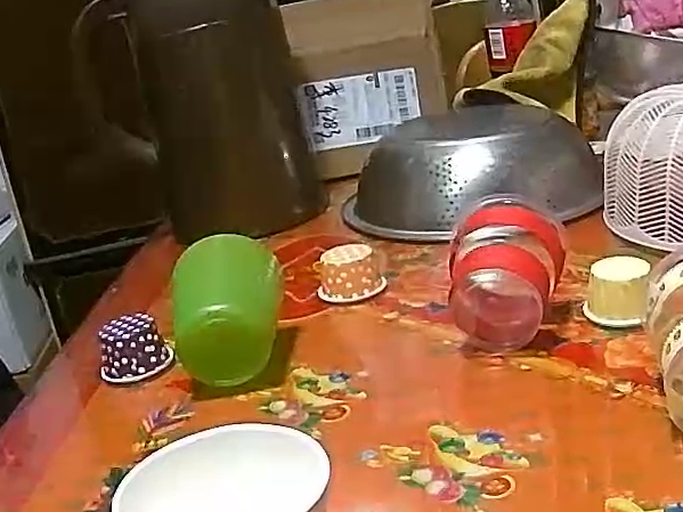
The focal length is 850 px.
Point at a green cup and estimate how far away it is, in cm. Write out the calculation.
Location: (229, 282)
Opposite edges: (172, 310), (278, 310)
Size in the image = 278 − 172 = 106 px
True size ≈ 6.2 cm
Distance = focal length × true size / size in the image = 850 × 6.2 / 106 = 49.7 cm
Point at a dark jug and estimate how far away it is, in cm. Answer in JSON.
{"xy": [217, 75], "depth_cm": 72.4}
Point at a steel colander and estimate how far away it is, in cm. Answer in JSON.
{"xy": [439, 163], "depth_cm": 67.8}
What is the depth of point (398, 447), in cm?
41.5
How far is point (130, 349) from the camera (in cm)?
53.6
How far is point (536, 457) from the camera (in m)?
0.38
